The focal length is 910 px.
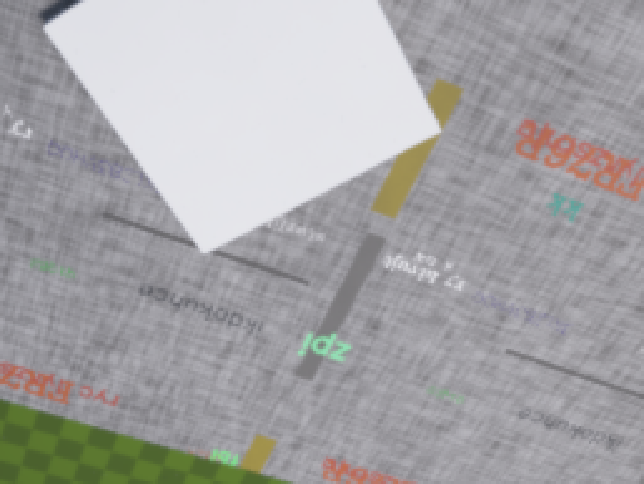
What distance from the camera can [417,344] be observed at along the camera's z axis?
35.1 cm

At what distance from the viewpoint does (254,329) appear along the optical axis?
345mm

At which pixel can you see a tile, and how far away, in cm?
[249, 61], 28.8 cm

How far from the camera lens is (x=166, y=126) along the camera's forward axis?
297 millimetres

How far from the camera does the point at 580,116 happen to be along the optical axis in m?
0.310

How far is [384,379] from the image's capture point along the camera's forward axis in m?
0.359
